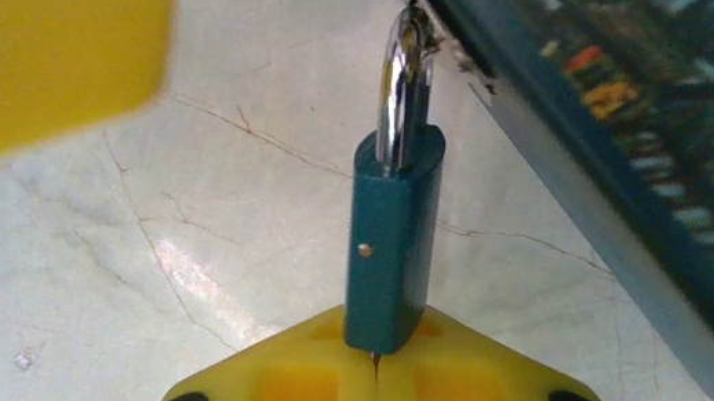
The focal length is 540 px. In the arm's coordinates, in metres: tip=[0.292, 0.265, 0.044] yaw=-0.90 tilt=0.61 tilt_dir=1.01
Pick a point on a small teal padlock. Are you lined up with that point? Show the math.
Small teal padlock: pixel (394, 239)
Going straight down, the gripper lands at: (407, 297)
Error right in the image ≈ 0.009 m (measured parallel to the ground, though from here the point appears left of the landing spot)
Error up in the image ≈ 0.019 m
Image right, in the arm's axes = (cos(yaw), sin(yaw)) = (cos(-0.90), sin(-0.90)) = (0.622, -0.783)
Image up, in the arm's axes = (-sin(yaw), cos(yaw)) = (0.783, 0.622)
Move = error right · image right + error up · image up = 0.009 · (0.622, -0.783) + 0.019 · (0.783, 0.622) = (0.020, 0.005) m
Goal = tip + move = (0.292, 0.265) + (0.020, 0.005) = (0.312, 0.270) m
Length of the move = √(0.020² + 0.005²) = 0.021 m
Lined up (within 0.02 m)? 0.021 ≥ 0.02, so no
